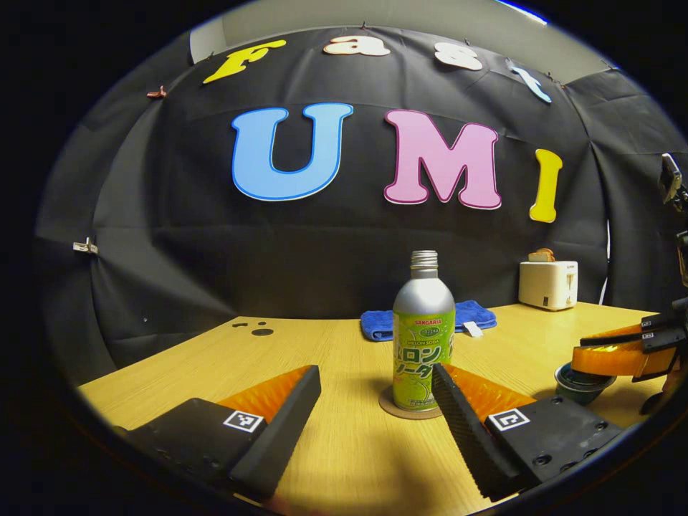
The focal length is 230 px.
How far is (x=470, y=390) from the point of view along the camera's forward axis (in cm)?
9.2

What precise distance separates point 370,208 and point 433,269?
14.78 inches

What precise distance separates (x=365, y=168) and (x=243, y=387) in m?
0.575

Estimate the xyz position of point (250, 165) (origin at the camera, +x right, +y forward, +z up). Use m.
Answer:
(-0.250, 0.517, 0.270)

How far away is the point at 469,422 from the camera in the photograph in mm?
63

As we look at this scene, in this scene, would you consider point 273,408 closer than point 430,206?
Yes

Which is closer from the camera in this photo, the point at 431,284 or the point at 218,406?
the point at 218,406

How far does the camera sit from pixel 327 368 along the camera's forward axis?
348mm

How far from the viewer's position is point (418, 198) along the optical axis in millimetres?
546

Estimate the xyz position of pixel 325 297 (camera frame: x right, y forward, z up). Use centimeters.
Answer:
(-5.3, 61.5, -12.0)

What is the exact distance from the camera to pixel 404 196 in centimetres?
54.4

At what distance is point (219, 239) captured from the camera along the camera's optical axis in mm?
563

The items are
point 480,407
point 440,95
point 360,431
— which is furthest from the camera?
point 440,95

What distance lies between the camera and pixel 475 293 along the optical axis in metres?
0.626

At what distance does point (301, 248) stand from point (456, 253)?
42.6cm

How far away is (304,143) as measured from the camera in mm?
510

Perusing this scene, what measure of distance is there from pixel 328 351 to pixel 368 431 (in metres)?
0.248

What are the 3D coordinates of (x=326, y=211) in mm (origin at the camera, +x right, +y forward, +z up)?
(-45, 556, 132)

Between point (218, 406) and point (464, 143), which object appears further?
point (464, 143)

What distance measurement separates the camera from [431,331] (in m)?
0.194

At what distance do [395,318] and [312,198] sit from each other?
0.424 metres

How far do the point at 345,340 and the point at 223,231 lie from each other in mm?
445

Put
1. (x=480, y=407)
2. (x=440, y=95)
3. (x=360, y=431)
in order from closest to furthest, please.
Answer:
(x=480, y=407) < (x=360, y=431) < (x=440, y=95)
